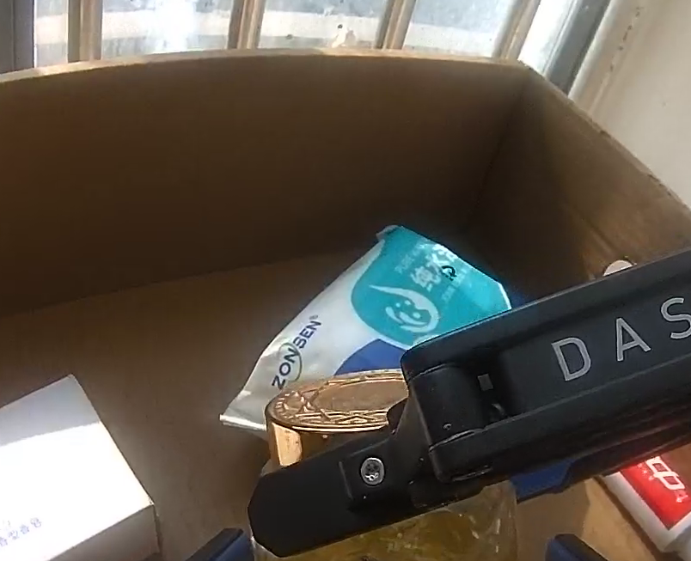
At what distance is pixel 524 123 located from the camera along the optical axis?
368mm

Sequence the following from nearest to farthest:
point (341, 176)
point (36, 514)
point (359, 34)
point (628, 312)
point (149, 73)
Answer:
point (628, 312) → point (36, 514) → point (149, 73) → point (341, 176) → point (359, 34)

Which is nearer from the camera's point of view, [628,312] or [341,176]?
[628,312]

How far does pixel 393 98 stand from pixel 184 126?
0.11 m

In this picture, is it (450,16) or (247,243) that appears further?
(450,16)

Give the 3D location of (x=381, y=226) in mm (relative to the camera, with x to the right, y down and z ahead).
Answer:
(21, -32, 391)

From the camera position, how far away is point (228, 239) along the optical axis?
13.51 inches

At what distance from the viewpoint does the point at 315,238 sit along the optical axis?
0.37 meters

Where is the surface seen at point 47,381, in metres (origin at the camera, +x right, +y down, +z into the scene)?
(-0.139, 0.041, 0.280)

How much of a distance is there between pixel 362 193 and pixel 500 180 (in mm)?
90

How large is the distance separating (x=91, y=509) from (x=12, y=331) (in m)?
0.16

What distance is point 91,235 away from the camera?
0.984 feet

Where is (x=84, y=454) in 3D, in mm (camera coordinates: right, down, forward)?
(-79, 49, 182)

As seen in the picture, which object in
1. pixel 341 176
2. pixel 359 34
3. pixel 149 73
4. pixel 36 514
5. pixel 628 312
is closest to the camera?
pixel 628 312

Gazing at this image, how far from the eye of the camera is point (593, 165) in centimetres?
33.5

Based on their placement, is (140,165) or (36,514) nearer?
(36,514)

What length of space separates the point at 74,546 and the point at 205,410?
0.13m

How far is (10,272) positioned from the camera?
287 millimetres

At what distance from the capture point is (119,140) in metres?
0.28

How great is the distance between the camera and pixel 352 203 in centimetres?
36.8

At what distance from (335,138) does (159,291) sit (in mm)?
119

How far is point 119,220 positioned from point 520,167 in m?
0.23

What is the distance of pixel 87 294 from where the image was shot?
32.1 centimetres
